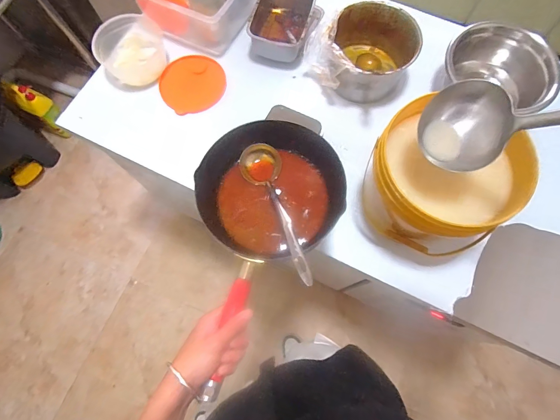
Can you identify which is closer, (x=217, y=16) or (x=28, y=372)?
(x=217, y=16)

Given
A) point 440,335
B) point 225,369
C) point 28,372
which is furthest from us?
point 28,372

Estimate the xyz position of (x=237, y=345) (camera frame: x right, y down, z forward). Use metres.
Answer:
(-0.052, 0.165, 0.401)

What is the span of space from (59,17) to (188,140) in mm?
1106

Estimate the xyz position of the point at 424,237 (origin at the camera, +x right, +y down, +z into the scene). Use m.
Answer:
(0.263, 0.050, 0.595)

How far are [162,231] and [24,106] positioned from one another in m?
0.769

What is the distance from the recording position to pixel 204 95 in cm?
79.7

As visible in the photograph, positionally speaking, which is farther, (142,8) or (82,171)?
(82,171)

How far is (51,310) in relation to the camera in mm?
1380

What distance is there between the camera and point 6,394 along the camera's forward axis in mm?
1306

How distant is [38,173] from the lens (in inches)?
60.13

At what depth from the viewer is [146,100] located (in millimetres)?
783

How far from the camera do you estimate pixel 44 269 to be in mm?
1415

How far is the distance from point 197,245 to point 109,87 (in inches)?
35.47

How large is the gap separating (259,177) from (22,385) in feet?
4.800

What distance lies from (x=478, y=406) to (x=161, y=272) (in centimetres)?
139.5

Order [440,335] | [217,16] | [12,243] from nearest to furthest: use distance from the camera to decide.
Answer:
[217,16] < [440,335] < [12,243]

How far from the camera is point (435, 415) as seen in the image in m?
1.177

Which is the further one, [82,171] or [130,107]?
[82,171]

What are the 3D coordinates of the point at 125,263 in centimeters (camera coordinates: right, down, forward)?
(-68.7, 23.7, 145.6)

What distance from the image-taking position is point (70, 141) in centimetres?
166.1

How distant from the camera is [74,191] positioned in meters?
1.549

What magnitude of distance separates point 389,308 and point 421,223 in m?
0.890
